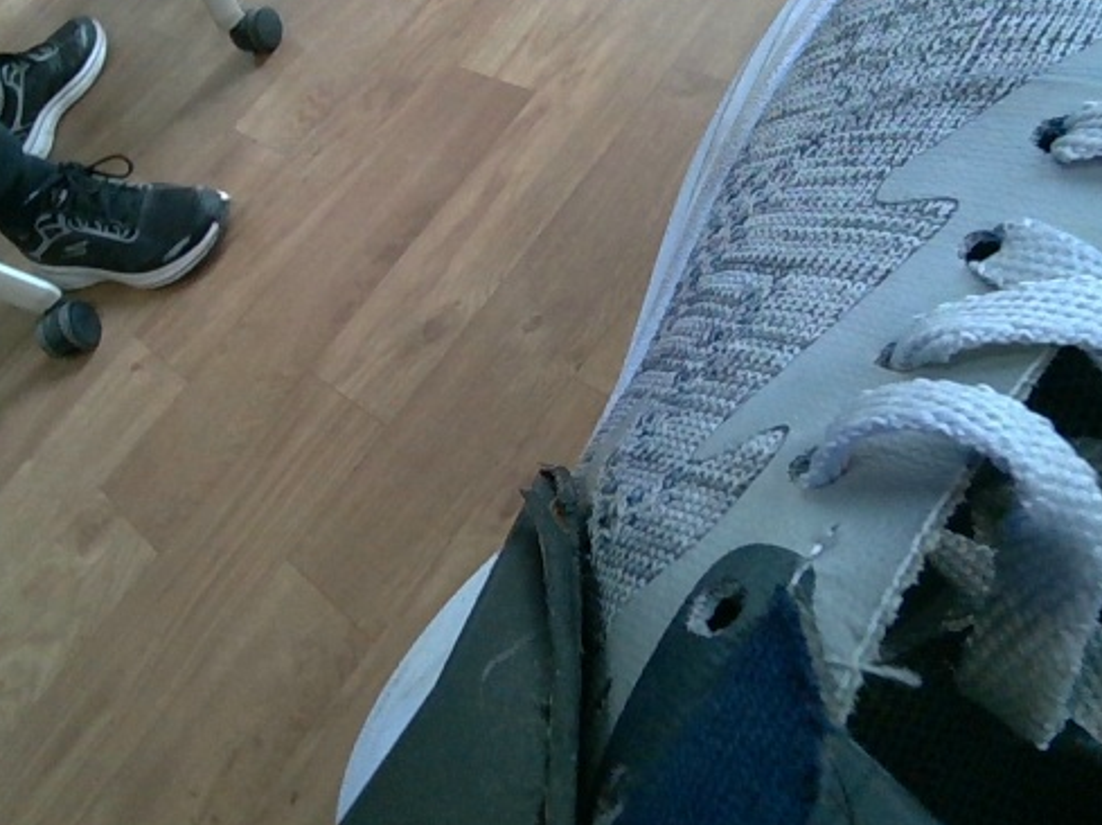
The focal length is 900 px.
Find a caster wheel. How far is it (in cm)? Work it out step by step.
Location: (70, 330)
Edges: (68, 300), (68, 357)
Span in pixels = 357 - 300 = 57 px
Real span ~ 5.6 cm
Distance from the camera = focal length * real span / span in pixels = 900 * 5.6 / 57 = 88.4 cm
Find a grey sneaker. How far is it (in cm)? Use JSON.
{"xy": [34, 86], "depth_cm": 107.6}
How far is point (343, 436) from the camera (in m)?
0.73
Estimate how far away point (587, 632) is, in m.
0.08
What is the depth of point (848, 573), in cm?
7.1
